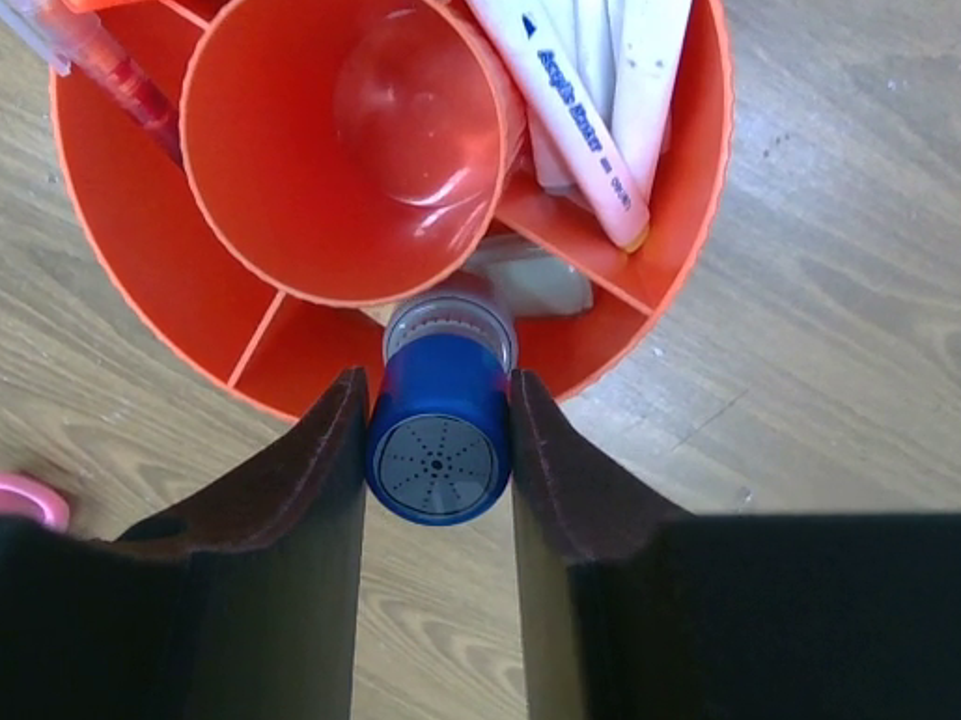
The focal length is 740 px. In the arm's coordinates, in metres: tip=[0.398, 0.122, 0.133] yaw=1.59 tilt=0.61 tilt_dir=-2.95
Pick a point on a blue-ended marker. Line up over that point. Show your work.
Blue-ended marker: pixel (439, 465)
Spot straight below the gripper: (441, 387)
Gap right in the picture ~ 0.004 m
Gap up in the picture ~ -0.002 m
Picture right, in the arm's axes = (cos(yaw), sin(yaw)) = (cos(1.59), sin(1.59)) = (-0.019, 1.000)
Picture up, in the arm's axes = (-sin(yaw), cos(yaw)) = (-1.000, -0.019)
Move = gap right * picture right + gap up * picture up = 0.004 * (-0.019, 1.000) + (-0.002) * (-1.000, -0.019) = (0.002, 0.004) m
New position = tip + move = (0.398, 0.122) + (0.002, 0.004) = (0.400, 0.126) m
Length of the move = sqrt(0.002**2 + 0.004**2) = 0.004 m
Lined up before moving (within 0.02 m)? 0.004 < 0.02, so yes
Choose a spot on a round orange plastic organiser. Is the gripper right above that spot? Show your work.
Round orange plastic organiser: pixel (691, 176)
Spot straight below the gripper: (441, 387)
Gap right in the picture ~ 0.053 m
Gap up in the picture ~ 0.038 m
Picture right, in the arm's axes = (cos(yaw), sin(yaw)) = (cos(1.59), sin(1.59)) = (-0.019, 1.000)
Picture up, in the arm's axes = (-sin(yaw), cos(yaw)) = (-1.000, -0.019)
Move = gap right * picture right + gap up * picture up = 0.053 * (-0.019, 1.000) + 0.038 * (-1.000, -0.019) = (-0.039, 0.052) m
New position = tip + move = (0.398, 0.122) + (-0.039, 0.052) = (0.359, 0.174) m
Length of the move = sqrt((-0.039)**2 + 0.052**2) = 0.065 m
Lined up (within 0.02 m)? 0.065 >= 0.02, so no
